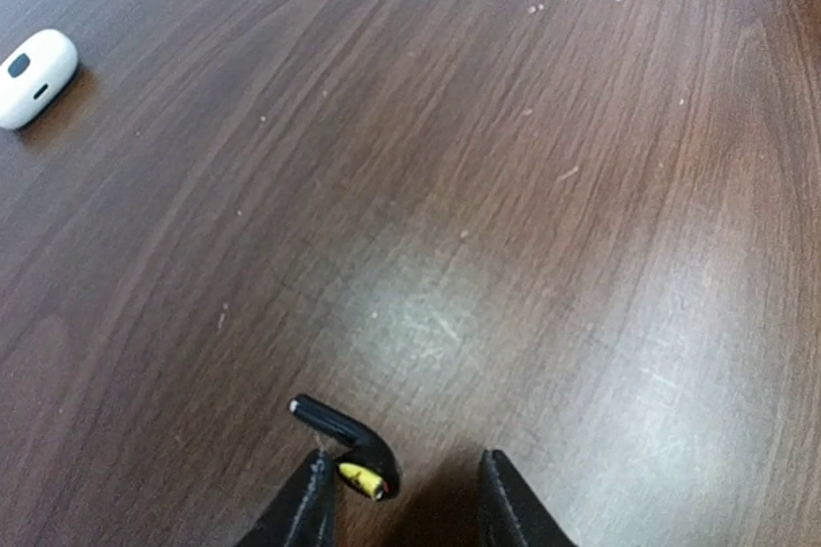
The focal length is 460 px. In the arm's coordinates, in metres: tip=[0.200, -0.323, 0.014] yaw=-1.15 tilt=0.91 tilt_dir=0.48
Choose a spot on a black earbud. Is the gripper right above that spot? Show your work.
Black earbud: at (367, 466)
Where the gripper would land: (408, 471)
Gap right in the image ≈ -0.008 m
Gap up in the image ≈ 0.001 m
Image right, in the arm's axes = (cos(yaw), sin(yaw)) = (cos(-1.15), sin(-1.15)) = (0.408, -0.913)
Image up, in the arm's axes = (-sin(yaw), cos(yaw)) = (0.913, 0.408)
Move = gap right × image right + gap up × image up = -0.008 × (0.408, -0.913) + 0.001 × (0.913, 0.408) = (-0.002, 0.008) m
Goal = tip + move = (0.200, -0.323) + (-0.002, 0.008) = (0.198, -0.315) m
Length of the move = √((-0.002)² + 0.008²) = 0.008 m
Lined up (within 0.02 m)? 0.008 < 0.02, so yes
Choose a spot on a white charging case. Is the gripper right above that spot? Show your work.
White charging case: at (29, 80)
Where the gripper would land: (408, 471)
Gap right in the image ≈ -0.166 m
Gap up in the image ≈ 0.133 m
Image right, in the arm's axes = (cos(yaw), sin(yaw)) = (cos(-1.15), sin(-1.15)) = (0.408, -0.913)
Image up, in the arm's axes = (-sin(yaw), cos(yaw)) = (0.913, 0.408)
Move = gap right × image right + gap up × image up = -0.166 × (0.408, -0.913) + 0.133 × (0.913, 0.408) = (0.054, 0.206) m
Goal = tip + move = (0.200, -0.323) + (0.054, 0.206) = (0.254, -0.117) m
Length of the move = √(0.054² + 0.206²) = 0.213 m
Lined up (within 0.02 m)? 0.213 ≥ 0.02, so no
